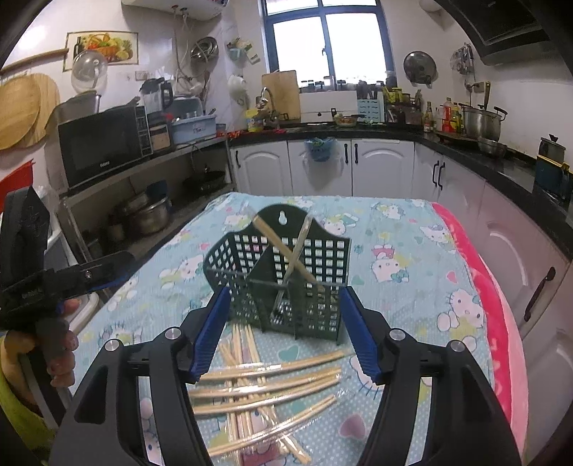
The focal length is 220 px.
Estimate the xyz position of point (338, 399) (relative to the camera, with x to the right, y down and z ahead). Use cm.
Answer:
(5.9, 18.6, 19.1)

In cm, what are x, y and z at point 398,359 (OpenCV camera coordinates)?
(3.9, 4.3, 6.0)

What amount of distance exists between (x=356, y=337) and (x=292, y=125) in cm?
190.1

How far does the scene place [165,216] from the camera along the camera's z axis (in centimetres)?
97.3

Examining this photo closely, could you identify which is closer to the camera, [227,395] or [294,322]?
[227,395]

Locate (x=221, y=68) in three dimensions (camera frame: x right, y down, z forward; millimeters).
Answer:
(-524, -1342, 1384)

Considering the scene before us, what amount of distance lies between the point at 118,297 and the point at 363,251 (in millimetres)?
538

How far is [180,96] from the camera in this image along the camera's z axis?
1.134m

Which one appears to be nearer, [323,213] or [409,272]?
[409,272]

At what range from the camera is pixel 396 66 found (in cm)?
126.2

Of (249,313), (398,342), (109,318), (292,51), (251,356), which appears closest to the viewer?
(398,342)

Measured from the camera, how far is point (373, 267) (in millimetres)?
384

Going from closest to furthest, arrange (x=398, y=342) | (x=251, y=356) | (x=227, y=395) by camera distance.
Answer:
(x=398, y=342), (x=227, y=395), (x=251, y=356)

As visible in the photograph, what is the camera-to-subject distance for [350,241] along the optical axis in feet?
0.862

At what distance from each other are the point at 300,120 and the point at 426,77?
46.67 inches

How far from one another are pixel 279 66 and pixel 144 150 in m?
1.537

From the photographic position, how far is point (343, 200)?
2.178 ft

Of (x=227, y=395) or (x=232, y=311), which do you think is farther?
(x=232, y=311)

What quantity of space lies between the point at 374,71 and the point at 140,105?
69.43 inches

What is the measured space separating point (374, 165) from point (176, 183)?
1353 millimetres

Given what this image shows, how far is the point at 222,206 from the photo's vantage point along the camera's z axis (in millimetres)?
726

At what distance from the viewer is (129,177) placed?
1.057m

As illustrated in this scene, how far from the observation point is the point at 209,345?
0.267 feet
